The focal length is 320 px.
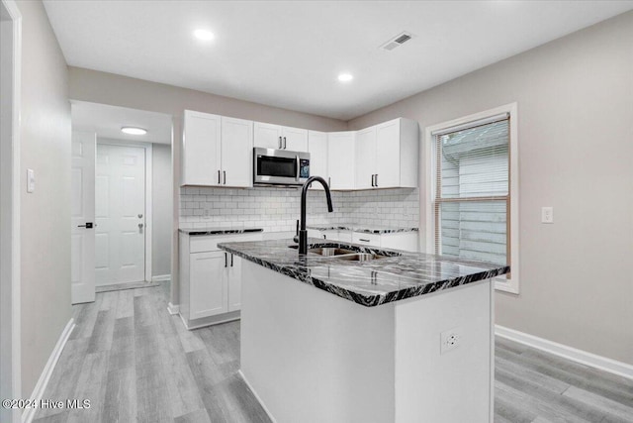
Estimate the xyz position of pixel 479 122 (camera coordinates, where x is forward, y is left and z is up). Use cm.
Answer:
(314, -159, 87)

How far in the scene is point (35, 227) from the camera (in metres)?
1.91

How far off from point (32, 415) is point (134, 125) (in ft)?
10.5

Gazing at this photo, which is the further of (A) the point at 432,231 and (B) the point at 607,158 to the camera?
(A) the point at 432,231

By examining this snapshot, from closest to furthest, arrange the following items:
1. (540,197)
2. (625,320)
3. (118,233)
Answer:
(625,320)
(540,197)
(118,233)

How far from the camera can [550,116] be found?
2.59m

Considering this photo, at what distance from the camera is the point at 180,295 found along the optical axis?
3.49 m

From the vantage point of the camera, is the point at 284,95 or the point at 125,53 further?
the point at 284,95

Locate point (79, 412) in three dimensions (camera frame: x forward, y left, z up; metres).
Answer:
(1.84, 1.36, -1.15)

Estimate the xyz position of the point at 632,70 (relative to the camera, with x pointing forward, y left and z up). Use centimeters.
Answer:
(217, -214, 95)

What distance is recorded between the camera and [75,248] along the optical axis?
395 cm

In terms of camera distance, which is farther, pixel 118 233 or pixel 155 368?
pixel 118 233

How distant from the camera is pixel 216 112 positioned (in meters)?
3.81

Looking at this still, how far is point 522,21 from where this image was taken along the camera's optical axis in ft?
7.62

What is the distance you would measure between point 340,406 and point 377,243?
2.51 m

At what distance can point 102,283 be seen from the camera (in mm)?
4805

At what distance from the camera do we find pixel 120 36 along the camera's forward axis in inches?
99.5

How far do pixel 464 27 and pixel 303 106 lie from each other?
2245 millimetres

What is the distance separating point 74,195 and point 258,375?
139 inches

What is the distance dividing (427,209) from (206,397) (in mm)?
2837

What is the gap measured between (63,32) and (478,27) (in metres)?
3.15

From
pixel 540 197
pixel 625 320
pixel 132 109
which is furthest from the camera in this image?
pixel 132 109

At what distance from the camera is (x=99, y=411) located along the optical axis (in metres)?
1.85
